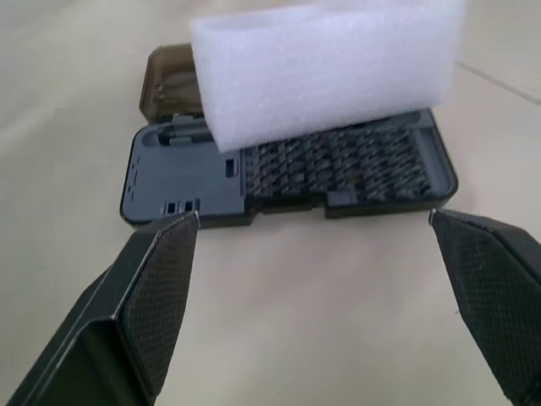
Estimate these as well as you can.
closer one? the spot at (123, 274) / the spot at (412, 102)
the spot at (123, 274)

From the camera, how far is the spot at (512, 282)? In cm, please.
6.5 centimeters

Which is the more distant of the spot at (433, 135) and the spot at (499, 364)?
the spot at (433, 135)

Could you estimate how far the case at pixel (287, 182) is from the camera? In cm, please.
20.9 centimeters

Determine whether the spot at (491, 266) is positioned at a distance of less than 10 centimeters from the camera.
yes

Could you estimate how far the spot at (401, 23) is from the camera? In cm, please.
17.9 centimeters

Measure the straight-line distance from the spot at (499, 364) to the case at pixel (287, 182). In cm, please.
15.1 centimeters

